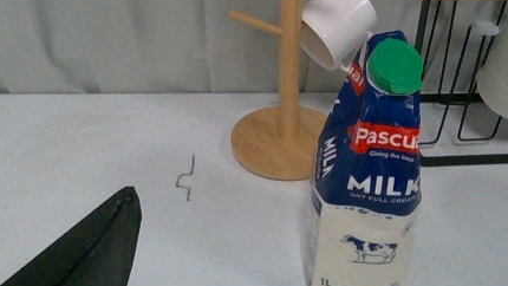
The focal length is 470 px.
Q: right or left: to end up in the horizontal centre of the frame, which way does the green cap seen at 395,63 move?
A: left
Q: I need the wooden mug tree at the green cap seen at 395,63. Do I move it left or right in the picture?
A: right
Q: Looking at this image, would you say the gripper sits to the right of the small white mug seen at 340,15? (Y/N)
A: N
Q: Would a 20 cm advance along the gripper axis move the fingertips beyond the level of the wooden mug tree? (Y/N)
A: N
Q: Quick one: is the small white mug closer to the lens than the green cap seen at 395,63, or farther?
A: farther
